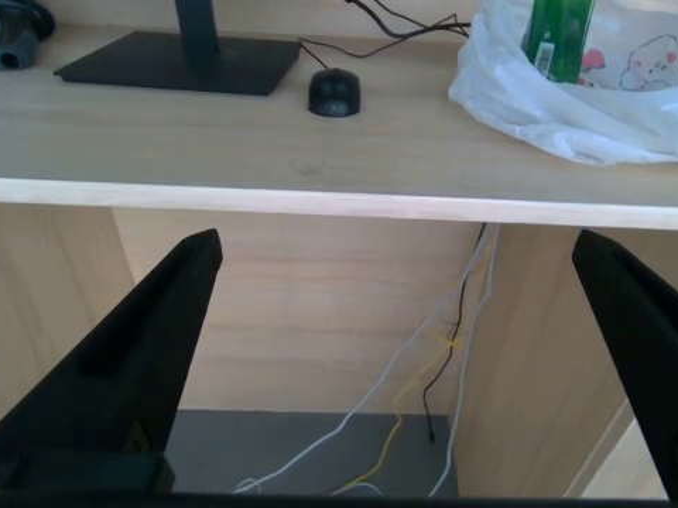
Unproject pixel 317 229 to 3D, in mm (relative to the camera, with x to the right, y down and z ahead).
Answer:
(-41, -44, 856)

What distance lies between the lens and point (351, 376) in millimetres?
1106

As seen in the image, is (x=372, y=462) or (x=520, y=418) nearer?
(x=520, y=418)

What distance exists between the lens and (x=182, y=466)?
1.096 meters

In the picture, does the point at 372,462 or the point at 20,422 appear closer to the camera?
the point at 20,422

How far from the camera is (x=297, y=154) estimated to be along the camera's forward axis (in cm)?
35.9

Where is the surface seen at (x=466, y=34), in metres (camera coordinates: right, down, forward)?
(0.174, -0.299, 0.619)

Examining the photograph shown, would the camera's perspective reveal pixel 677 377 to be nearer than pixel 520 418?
Yes

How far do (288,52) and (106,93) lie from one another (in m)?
0.210

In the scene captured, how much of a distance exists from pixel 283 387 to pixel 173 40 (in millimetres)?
824

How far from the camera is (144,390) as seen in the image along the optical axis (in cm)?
8.5

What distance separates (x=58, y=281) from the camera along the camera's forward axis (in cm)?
72.9

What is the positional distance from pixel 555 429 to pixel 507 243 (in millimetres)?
313

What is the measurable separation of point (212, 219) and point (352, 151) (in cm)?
54.3

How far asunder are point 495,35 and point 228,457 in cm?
105.7

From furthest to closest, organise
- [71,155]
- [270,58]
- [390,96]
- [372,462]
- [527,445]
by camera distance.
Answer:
[372,462]
[527,445]
[270,58]
[390,96]
[71,155]

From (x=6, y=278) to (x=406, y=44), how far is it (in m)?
0.636

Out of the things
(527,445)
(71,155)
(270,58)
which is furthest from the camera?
(527,445)

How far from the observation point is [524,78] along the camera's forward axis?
1.210ft

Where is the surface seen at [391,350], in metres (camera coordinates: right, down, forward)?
(0.121, 0.225, 1.047)

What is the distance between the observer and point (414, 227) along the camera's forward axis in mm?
848

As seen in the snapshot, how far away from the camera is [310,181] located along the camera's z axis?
0.320 meters

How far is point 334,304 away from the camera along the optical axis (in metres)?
0.967
